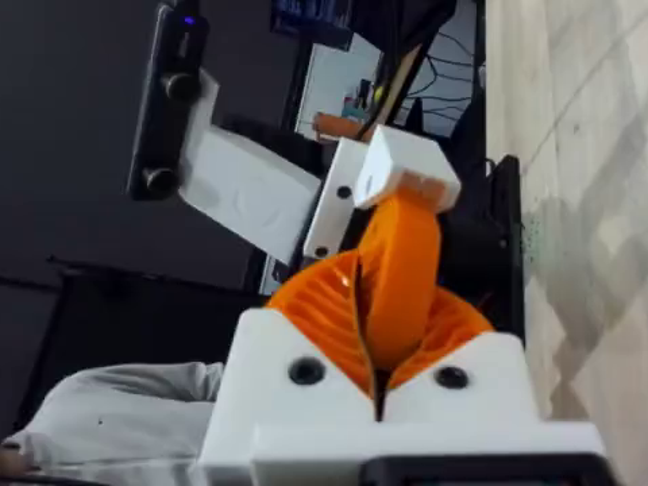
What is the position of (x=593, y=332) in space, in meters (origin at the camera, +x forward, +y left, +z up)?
(0.310, -0.176, -0.059)

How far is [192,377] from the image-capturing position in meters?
1.12

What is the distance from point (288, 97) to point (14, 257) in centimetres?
116.4

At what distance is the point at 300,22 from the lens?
5.717ft

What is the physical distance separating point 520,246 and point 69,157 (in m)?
1.83

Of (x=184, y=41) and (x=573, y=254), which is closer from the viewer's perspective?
(x=184, y=41)

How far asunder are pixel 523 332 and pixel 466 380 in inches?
11.01

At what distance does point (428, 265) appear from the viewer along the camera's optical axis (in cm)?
16.7

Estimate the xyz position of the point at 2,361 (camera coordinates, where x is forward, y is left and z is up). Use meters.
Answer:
(1.733, 1.063, -0.392)

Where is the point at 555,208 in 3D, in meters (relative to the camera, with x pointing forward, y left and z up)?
(0.386, -0.187, 0.028)

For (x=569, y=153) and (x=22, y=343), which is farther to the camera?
(x=22, y=343)

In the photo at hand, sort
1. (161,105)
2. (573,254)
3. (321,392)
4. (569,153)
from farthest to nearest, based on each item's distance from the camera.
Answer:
1. (569,153)
2. (573,254)
3. (161,105)
4. (321,392)

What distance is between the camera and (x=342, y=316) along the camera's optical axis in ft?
0.55

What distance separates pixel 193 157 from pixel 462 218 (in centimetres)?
22.7

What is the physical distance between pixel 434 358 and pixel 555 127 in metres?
0.33

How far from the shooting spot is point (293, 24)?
176.3 centimetres

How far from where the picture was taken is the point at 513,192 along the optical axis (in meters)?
0.45

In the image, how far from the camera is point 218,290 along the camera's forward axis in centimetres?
169.8

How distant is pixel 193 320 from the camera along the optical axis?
1.67 metres

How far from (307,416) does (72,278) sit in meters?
1.76

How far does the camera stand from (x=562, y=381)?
33.3 cm

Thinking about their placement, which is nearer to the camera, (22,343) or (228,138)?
(228,138)

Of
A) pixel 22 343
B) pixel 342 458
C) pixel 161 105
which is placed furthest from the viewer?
pixel 22 343
